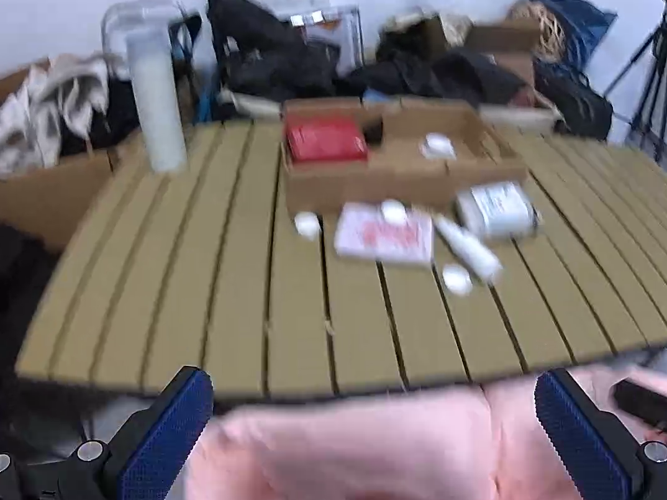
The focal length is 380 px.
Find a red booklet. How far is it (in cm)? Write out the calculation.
Pixel: (324, 140)
Opposite edges: (287, 143), (364, 138)
Span in pixels = sqrt((364 - 287)^2 + (143 - 138)^2) = 77 px
Physical span: about 11.0 cm
Depth = focal length * physical span / span in pixels = 380 * 11.0 / 77 = 54.3 cm
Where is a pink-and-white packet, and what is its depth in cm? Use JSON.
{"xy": [385, 236], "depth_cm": 41.3}
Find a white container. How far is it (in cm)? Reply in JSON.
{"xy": [495, 209], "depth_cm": 42.0}
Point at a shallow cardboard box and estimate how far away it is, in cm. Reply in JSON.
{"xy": [393, 174], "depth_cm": 43.1}
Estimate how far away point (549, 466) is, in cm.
25.0
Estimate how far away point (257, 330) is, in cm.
33.6
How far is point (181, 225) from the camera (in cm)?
43.3
